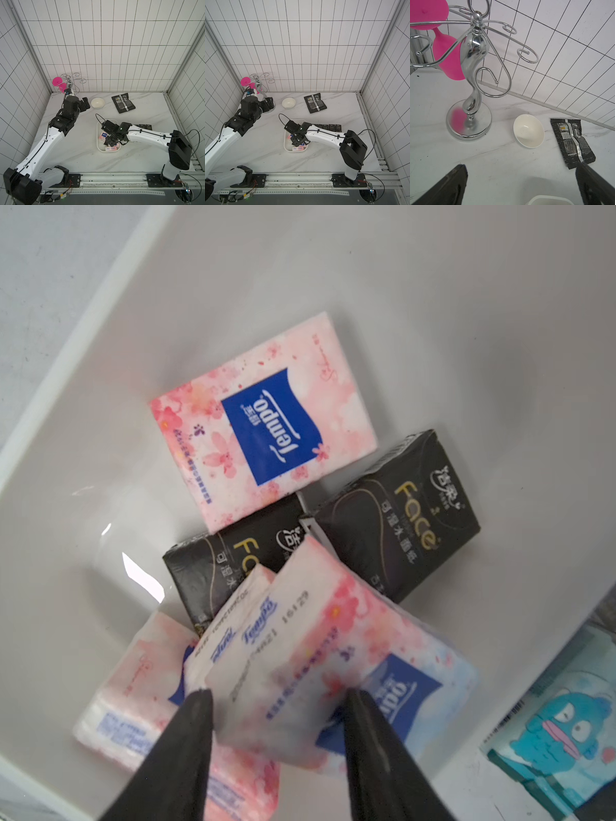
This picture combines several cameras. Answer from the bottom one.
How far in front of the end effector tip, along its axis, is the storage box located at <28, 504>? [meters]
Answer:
0.039 m
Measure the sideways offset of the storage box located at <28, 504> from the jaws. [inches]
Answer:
3.3 in left
